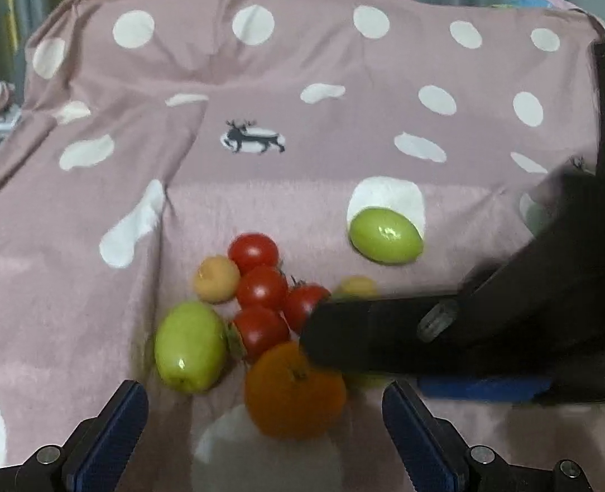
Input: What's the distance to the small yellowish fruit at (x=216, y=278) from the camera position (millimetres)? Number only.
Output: 182
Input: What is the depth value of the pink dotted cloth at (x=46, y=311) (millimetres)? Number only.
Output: 166
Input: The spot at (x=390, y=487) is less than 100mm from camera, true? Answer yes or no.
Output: no
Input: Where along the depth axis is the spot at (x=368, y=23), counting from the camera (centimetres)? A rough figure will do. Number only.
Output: 49
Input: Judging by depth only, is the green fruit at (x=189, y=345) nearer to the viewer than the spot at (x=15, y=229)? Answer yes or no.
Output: yes
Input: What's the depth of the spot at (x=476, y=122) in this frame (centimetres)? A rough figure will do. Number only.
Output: 49
